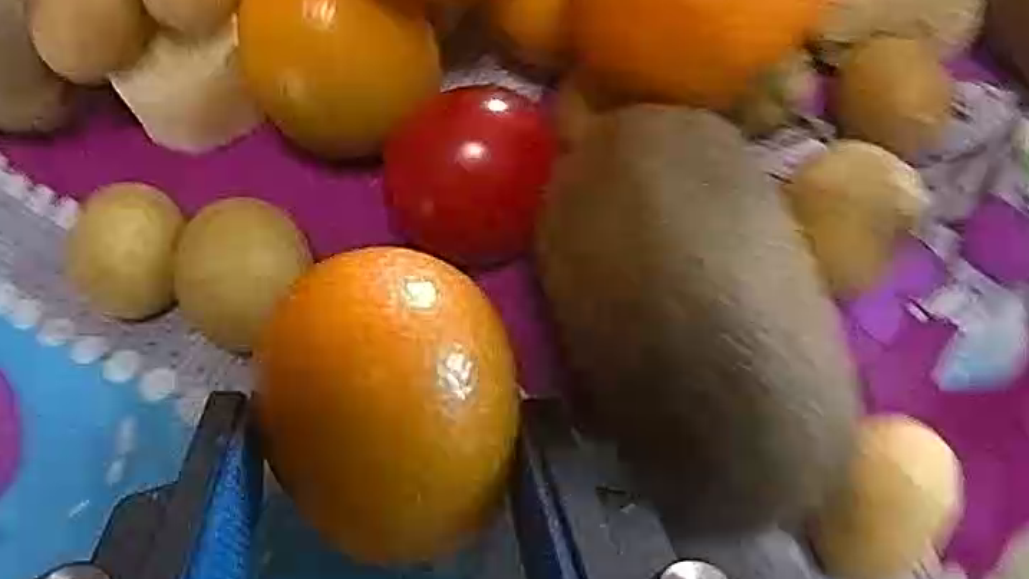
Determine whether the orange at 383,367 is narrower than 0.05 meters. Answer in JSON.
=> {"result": true}
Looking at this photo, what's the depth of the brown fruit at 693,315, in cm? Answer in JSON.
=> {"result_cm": 10.8}
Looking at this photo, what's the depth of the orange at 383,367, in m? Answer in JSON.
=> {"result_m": 0.105}
